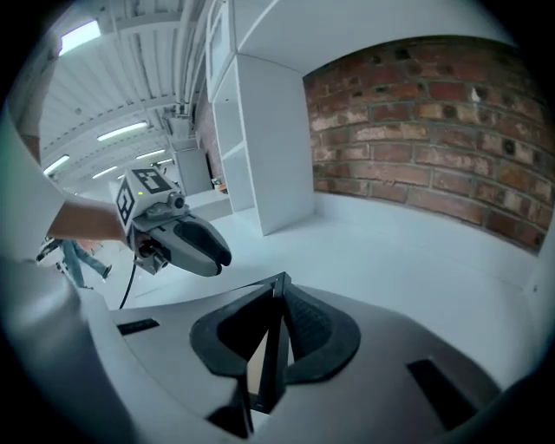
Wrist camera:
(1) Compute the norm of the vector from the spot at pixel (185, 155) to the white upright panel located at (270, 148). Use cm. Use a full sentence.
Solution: The distance from the spot at pixel (185, 155) to the white upright panel located at (270, 148) is 242.7 cm.
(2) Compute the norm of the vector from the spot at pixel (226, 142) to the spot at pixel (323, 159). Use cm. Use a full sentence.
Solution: The distance from the spot at pixel (226, 142) to the spot at pixel (323, 159) is 40.3 cm.
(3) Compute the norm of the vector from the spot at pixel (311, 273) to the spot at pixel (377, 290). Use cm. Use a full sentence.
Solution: The distance from the spot at pixel (311, 273) to the spot at pixel (377, 290) is 12.1 cm.
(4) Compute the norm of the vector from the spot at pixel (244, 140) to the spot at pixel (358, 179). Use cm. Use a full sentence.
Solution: The distance from the spot at pixel (244, 140) to the spot at pixel (358, 179) is 37.0 cm.
